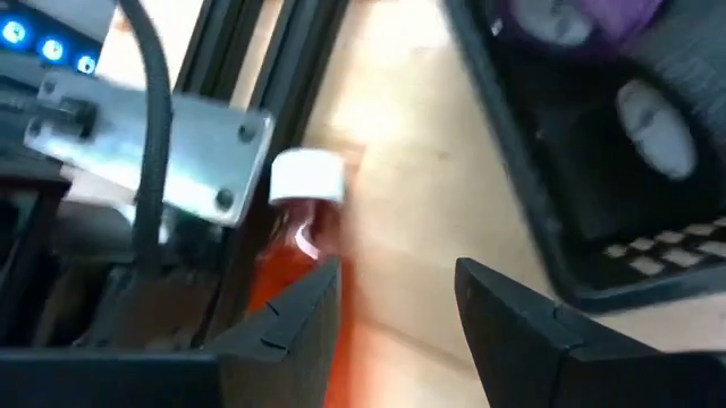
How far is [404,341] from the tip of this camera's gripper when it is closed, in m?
0.051

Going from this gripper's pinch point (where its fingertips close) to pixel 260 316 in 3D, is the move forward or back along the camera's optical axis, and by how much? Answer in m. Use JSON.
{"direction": "back", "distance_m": 0.040}

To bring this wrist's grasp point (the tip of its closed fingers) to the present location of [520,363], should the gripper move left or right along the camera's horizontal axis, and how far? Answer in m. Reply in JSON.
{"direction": "right", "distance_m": 0.019}

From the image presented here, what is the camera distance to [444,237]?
0.145m

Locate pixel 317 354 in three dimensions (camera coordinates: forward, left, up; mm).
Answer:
(77, 10, -31)

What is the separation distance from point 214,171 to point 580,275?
0.469 feet

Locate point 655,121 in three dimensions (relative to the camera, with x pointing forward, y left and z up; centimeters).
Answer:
(11.9, -9.4, 2.8)

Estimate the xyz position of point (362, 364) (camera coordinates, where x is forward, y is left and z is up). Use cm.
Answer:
(15.2, 0.2, -6.5)

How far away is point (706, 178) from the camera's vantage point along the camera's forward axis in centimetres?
11.1

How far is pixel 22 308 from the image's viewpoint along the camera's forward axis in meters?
0.105

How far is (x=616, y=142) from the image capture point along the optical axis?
12.3 cm

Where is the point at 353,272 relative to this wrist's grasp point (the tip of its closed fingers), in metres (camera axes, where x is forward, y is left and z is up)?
(0.049, 0.016, -0.009)

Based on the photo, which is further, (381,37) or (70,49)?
(70,49)

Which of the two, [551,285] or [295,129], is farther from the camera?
[295,129]

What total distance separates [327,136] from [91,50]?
2110 millimetres

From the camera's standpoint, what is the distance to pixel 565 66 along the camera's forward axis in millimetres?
133

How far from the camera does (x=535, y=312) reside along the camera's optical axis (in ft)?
0.232

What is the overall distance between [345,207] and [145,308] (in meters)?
0.084

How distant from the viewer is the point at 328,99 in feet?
0.577

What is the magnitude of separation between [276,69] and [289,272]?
0.300ft

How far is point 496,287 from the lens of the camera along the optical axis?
0.273 feet

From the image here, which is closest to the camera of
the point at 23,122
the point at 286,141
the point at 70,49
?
the point at 286,141

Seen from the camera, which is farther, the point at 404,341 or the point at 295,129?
the point at 295,129

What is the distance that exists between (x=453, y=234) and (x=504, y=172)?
1.19 inches

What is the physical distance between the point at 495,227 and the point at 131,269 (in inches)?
5.05

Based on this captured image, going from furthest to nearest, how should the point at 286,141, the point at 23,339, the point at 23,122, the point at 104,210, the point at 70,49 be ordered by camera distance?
the point at 70,49 > the point at 23,122 > the point at 286,141 > the point at 104,210 > the point at 23,339

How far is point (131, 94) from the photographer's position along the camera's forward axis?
0.201 m
